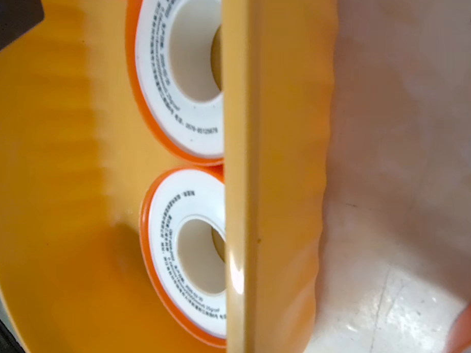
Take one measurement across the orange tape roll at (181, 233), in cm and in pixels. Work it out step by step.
True size ≈ 7.4 cm
Edges: (181, 168), (183, 327)
Apparent size = √((183 - 181)² + (327 - 168)²) = 159 px
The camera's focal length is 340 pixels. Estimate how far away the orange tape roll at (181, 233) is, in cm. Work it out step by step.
Depth = focal length × true size / apparent size = 340 × 7.4 / 159 = 15.8 cm
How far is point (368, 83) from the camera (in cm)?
11.2
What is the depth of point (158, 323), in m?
0.189
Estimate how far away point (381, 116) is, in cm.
11.2
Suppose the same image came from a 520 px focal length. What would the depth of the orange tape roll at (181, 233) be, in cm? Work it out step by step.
Depth = focal length × true size / apparent size = 520 × 7.4 / 159 = 24.2 cm
